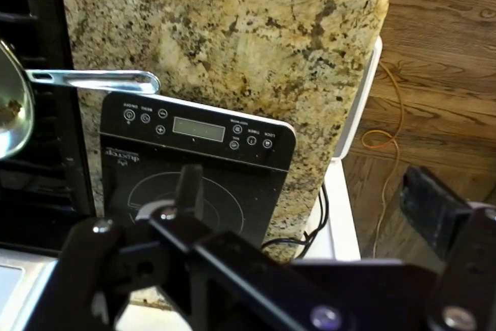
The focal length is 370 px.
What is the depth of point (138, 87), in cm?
43.0
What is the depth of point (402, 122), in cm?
168.5
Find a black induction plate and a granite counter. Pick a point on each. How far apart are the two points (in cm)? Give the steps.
Black induction plate: at (197, 142), depth ≈ 55.7 cm
Granite counter: at (233, 41), depth ≈ 51.7 cm
Difference across the image ≈ 15.0 cm
Depth difference = 55.7 - 51.7 = 4.0 cm
Total distance = √(difference across the image² + depth difference²) = √(15.0² + 4.0²) = 15.5 cm
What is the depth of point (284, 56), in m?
0.52
